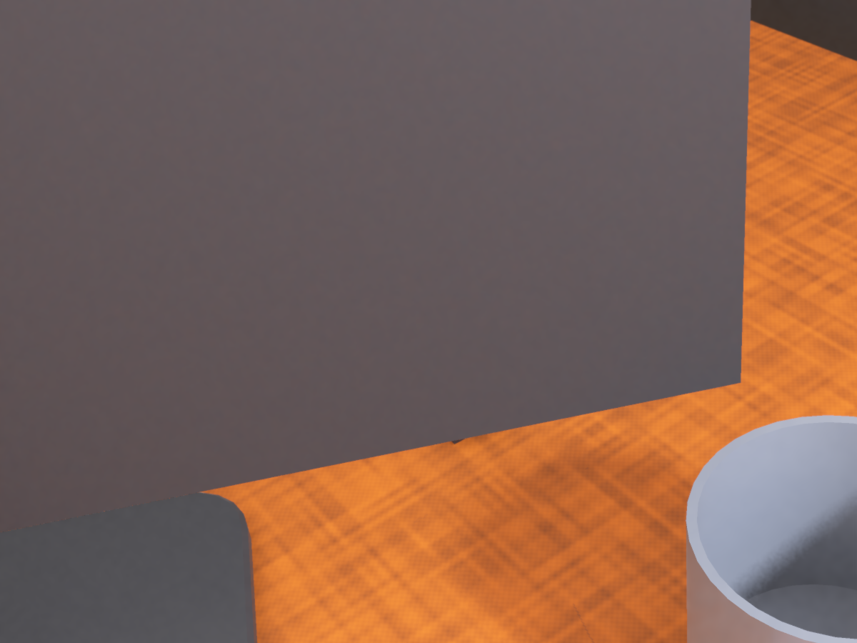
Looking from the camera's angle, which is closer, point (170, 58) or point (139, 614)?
point (170, 58)

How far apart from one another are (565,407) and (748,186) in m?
0.287

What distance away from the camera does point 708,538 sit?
0.392 m

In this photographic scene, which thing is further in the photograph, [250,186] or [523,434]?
[523,434]

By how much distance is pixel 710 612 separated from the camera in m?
0.354

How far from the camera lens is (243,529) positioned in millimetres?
479

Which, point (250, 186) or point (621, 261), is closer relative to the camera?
point (250, 186)

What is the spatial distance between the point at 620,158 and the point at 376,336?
0.269 ft

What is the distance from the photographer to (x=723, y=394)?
51.7cm

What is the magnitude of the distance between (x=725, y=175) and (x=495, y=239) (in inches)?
2.49

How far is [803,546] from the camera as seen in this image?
0.421m

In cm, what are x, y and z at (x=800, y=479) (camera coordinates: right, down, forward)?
(11.6, 4.9, 40.2)

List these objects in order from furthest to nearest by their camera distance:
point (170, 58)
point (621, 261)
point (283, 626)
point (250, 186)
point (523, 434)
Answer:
point (523, 434), point (283, 626), point (621, 261), point (250, 186), point (170, 58)

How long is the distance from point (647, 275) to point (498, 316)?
0.043 meters

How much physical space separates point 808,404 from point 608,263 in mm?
189

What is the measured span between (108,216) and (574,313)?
0.425 ft

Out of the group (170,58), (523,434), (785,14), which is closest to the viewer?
(170,58)

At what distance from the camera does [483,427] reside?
38.3 cm

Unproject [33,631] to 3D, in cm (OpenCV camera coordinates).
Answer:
(-13.9, 10.9, 45.3)

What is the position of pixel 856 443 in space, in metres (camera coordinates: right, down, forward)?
(0.129, 0.037, 0.390)

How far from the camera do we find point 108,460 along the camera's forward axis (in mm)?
368

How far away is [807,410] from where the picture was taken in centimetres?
50.3

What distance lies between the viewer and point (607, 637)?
0.431 metres
